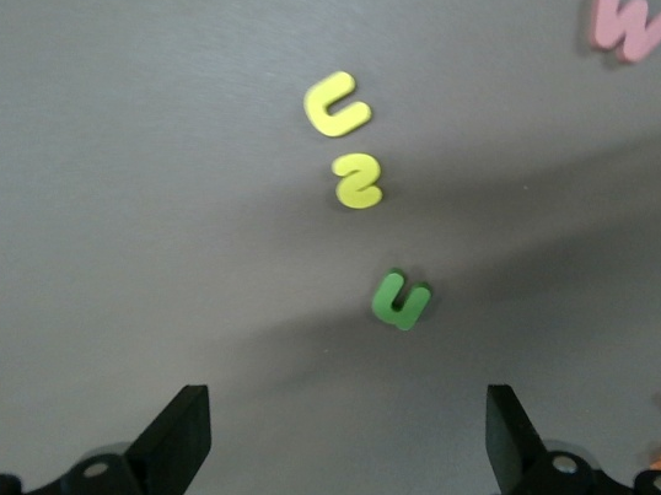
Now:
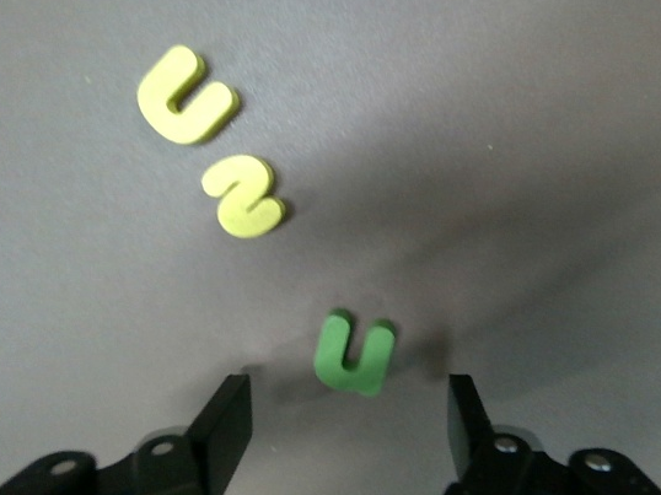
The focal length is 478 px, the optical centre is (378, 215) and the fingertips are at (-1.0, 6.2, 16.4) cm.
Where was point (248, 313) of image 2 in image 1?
[337, 257]
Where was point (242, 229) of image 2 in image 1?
[351, 201]
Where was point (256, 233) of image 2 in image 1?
[359, 206]
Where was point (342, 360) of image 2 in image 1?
[392, 302]
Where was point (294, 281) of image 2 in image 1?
[373, 243]
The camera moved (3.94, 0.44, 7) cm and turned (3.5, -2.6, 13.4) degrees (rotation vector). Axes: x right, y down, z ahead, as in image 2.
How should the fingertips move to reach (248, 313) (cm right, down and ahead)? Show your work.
In image 1: (337, 257)
Lens distortion: small
With the camera's turn undone = (337, 257) rotated by (-3.5, 2.6, -13.4) degrees = (373, 292)
Disparity in x = 373 - 248 = 125 px
Pixels from centre = 373 - 378 = -5 px
Depth = (focal length * move right - pixels from centre * move ahead) / disparity = (478 * 3.94 - (-5) * 7) / 125 = (1883.32 - (-35)) / 125 = 1918.32 / 125 = 15.3 cm
Right of the camera = (x - centre x) * depth / focal length = (248 - 378) * 15.3 / 478 = -4.2 cm
Down from the camera = (y - centre y) * depth / focal length = (313 - 215) * 15.3 / 478 = 3.1 cm
Offset = (right, down, depth) - fingertips = (-4.2, 3.1, 15.3) - (-1.0, 6.2, 16.4) = (-3.2, -3.1, -1.1) cm
Between the fingers? no
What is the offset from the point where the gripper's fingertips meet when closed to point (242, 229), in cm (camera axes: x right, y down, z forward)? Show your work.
In image 1: (351, 201)
Lens distortion: small
With the camera's turn undone = (351, 201) rotated by (-3.5, 2.6, -13.4) degrees = (373, 234)
Disparity in x = 373 - 242 = 131 px
Pixels from centre = 373 - 378 = -5 px
Depth = (focal length * move right - pixels from centre * move ahead) / disparity = (478 * 3.94 - (-5) * 7) / 131 = (1883.32 - (-35)) / 131 = 1918.32 / 131 = 14.6 cm
Right of the camera = (x - centre x) * depth / focal length = (242 - 378) * 14.6 / 478 = -4.2 cm
Down from the camera = (y - centre y) * depth / focal length = (229 - 215) * 14.6 / 478 = 0.4 cm
Offset = (right, down, depth) - fingertips = (-4.2, 0.4, 14.6) - (-1.0, 6.2, 16.4) = (-3.2, -5.8, -1.8) cm
Between the fingers? no
